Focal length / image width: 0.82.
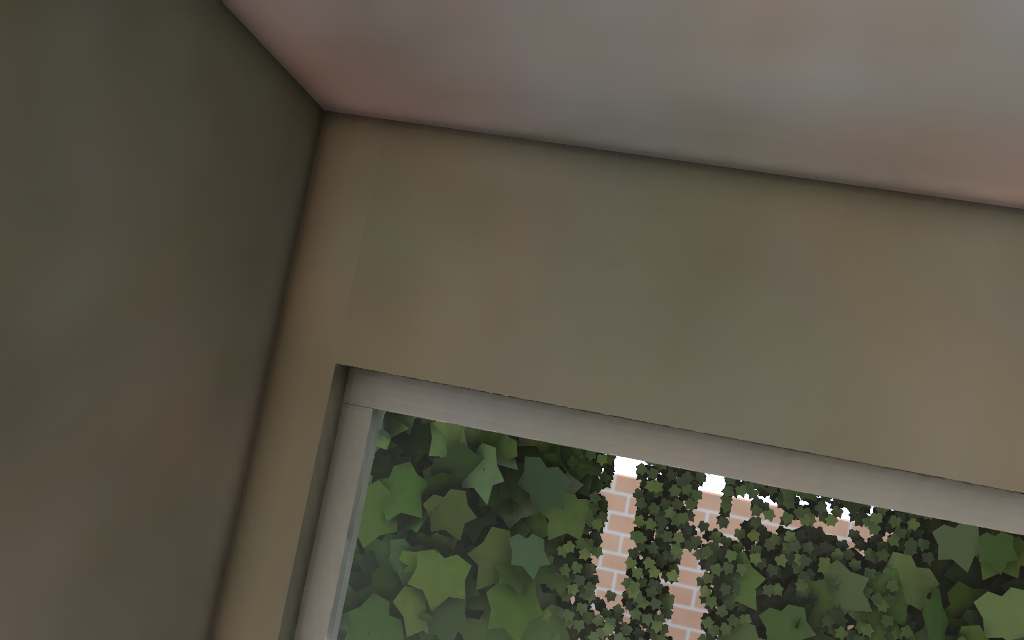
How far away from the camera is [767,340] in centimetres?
92.8

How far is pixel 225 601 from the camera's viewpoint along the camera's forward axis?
3.184 feet

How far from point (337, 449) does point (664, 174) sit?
20.05 inches

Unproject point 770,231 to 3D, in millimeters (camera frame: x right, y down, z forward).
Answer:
(289, -99, 943)

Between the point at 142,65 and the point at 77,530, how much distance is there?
0.381m

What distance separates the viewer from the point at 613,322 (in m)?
0.953

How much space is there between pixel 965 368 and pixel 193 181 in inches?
31.68

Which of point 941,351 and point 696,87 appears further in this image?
point 941,351

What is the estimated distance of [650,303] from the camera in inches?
37.40

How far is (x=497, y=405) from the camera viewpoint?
3.308 feet

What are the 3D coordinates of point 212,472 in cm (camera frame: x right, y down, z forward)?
(-32.2, 16.4, 90.5)

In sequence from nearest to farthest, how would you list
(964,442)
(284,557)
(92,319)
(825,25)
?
(825,25), (92,319), (964,442), (284,557)

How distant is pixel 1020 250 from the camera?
90.6 centimetres

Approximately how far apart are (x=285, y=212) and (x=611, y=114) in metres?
0.389

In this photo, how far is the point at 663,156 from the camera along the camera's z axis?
96.3 centimetres

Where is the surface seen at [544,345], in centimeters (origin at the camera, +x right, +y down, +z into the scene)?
(3.7, 2.9, 96.0)

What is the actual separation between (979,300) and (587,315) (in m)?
0.420

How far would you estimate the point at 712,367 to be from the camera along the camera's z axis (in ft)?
3.058

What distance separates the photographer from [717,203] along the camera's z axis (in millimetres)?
954

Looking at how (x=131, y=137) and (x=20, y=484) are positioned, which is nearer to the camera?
(x=20, y=484)

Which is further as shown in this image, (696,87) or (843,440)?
(843,440)

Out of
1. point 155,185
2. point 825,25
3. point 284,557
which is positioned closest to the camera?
point 825,25

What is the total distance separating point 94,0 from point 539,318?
0.539 m
